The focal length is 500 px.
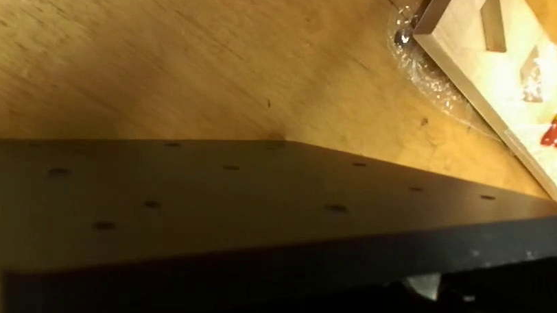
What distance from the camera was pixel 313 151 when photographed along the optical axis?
0.716 feet

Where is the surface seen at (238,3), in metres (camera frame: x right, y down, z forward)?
(-0.018, -0.065, 0.218)

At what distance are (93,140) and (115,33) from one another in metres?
0.042

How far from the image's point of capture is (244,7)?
0.723 ft

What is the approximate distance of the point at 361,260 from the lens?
93mm

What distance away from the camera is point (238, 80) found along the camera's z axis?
0.224 meters

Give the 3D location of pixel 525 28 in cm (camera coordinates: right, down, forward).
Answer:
(13.1, -6.8, 28.9)

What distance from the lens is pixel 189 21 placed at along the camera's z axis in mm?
208

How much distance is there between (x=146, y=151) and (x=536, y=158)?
0.817 feet

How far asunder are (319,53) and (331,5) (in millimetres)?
22

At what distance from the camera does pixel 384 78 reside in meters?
0.268

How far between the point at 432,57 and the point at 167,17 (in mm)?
143

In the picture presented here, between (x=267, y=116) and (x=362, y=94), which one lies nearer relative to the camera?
(x=267, y=116)

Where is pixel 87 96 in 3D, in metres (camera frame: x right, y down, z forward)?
(-0.074, -0.023, 0.190)

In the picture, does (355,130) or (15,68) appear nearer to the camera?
(15,68)

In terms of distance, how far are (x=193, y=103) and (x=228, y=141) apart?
0.023 m

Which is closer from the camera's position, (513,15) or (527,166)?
(513,15)

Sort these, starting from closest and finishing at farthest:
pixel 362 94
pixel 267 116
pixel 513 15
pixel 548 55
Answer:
pixel 267 116 < pixel 362 94 < pixel 513 15 < pixel 548 55

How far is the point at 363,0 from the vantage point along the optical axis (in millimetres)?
253

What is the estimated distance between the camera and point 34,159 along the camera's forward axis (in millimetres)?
146

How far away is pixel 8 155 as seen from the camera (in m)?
0.150

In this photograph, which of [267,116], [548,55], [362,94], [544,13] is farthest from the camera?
[544,13]

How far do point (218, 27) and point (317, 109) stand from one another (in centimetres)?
6.4
